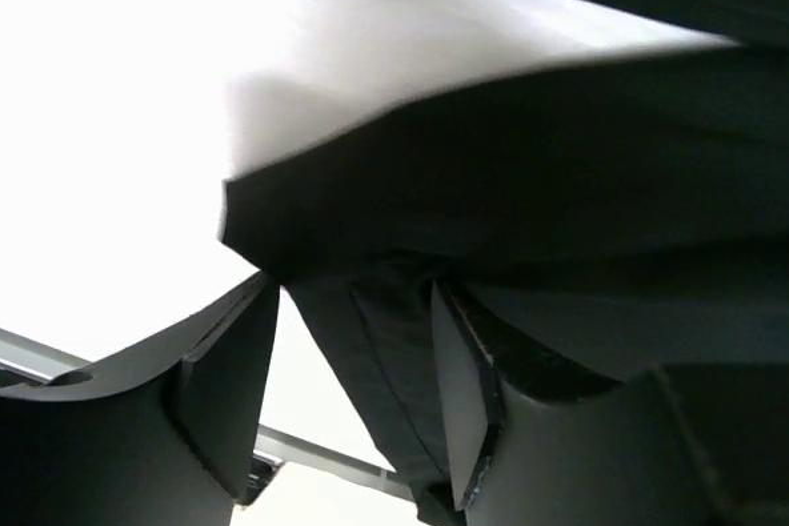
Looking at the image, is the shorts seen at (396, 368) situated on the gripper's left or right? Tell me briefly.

Looks like right.

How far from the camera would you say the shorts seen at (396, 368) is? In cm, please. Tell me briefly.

Estimated at 18.7 cm.

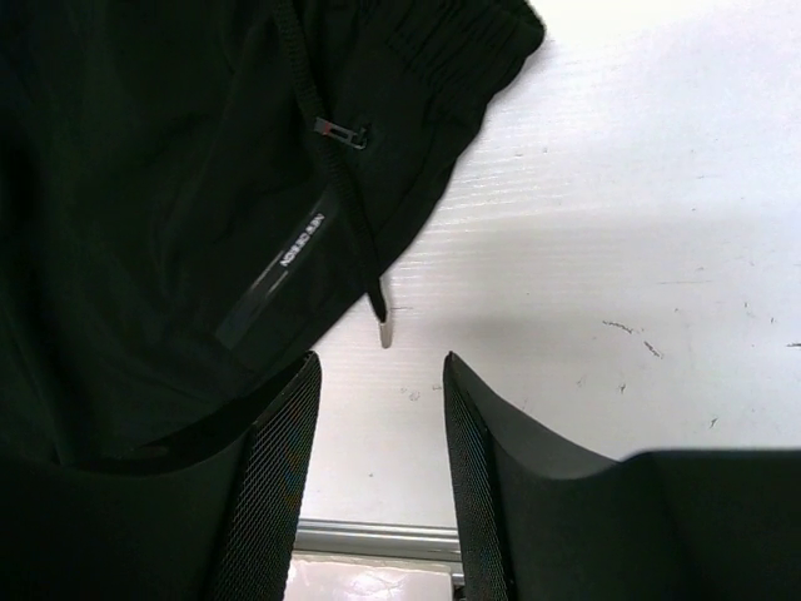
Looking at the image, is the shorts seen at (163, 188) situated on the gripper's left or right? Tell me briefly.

Looks like left.

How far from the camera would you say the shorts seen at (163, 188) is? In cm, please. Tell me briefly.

Estimated at 25.3 cm.

